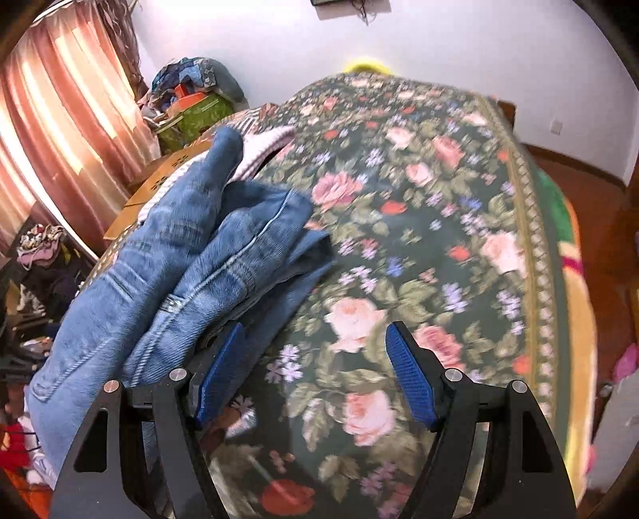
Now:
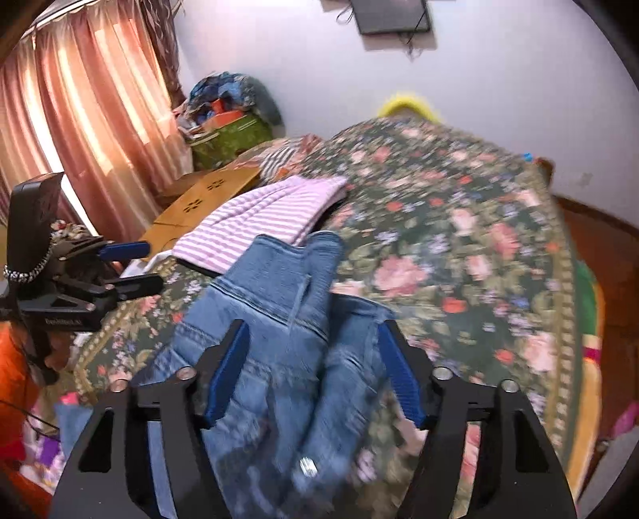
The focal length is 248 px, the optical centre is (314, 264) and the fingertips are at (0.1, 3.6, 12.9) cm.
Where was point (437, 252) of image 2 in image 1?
[373, 165]
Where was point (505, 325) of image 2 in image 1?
[456, 225]
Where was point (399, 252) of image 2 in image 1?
[335, 169]
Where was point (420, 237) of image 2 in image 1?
[355, 154]
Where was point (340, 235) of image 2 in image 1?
[280, 168]
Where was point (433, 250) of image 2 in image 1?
[369, 163]
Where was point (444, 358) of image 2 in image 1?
[384, 256]
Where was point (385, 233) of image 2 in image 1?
[321, 155]
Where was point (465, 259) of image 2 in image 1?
[404, 169]
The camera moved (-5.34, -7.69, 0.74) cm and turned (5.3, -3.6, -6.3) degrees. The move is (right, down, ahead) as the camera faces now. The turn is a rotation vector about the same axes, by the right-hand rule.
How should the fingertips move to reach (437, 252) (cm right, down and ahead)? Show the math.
Match in image 1: (373, 165)
Lens distortion: too large to triangulate
Estimated depth ≈ 29.9 cm
Right of the camera ≈ 16.2 cm
Down from the camera ≈ -1.6 cm
From the fingertips = (right, down, depth) − fingertips = (16.2, -1.6, 29.9) − (0.1, 3.6, 12.9) = (16.1, -5.2, 17.0) cm
If I closed now, would that point be between the fingertips? no
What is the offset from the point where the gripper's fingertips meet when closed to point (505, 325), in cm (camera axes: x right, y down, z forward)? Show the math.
Match in image 1: (456, 225)
Lens distortion: too large to triangulate
Estimated depth ≈ 22.1 cm
Right of the camera ≈ 22.5 cm
Down from the camera ≈ 7.2 cm
From the fingertips = (right, down, depth) − fingertips = (22.5, 7.2, 22.1) − (0.1, 3.6, 12.9) = (22.4, 3.6, 9.2) cm
If I closed now, would that point be between the fingertips? no
